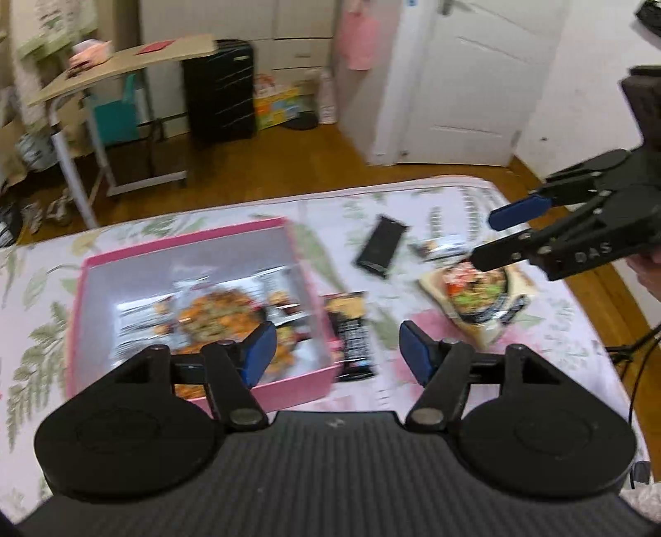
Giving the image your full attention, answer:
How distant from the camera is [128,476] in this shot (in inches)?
1.38

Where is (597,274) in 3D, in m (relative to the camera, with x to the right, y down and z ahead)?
(1.405, 0.101, 1.196)

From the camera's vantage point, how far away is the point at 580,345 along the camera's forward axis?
16.14 inches

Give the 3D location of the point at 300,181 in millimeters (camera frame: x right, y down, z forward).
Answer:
(-150, -328, 1340)

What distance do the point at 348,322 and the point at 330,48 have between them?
1.698m

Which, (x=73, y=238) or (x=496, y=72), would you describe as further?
(x=496, y=72)

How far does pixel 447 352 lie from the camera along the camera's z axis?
0.322ft

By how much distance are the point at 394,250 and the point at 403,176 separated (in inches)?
42.55

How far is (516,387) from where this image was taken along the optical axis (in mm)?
67

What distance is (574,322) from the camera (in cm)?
44.4

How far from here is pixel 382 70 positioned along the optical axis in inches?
45.82

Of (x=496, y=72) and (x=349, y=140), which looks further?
(x=349, y=140)

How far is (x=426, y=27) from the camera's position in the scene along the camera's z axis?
97.2 cm

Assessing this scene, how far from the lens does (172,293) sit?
16.19 inches

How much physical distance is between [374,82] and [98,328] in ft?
4.520

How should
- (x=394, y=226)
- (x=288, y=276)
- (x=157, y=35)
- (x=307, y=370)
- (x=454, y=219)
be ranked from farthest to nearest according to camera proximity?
(x=157, y=35), (x=454, y=219), (x=394, y=226), (x=288, y=276), (x=307, y=370)

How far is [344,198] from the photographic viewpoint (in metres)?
0.590

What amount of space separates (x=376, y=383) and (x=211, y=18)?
166.3 cm

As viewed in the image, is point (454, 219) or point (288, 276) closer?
point (288, 276)

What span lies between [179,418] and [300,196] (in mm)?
573

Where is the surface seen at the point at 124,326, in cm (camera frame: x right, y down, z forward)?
(-30.5, 10.3, 36.5)

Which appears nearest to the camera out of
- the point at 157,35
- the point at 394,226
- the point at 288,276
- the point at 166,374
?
the point at 166,374

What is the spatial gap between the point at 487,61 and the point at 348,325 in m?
1.450
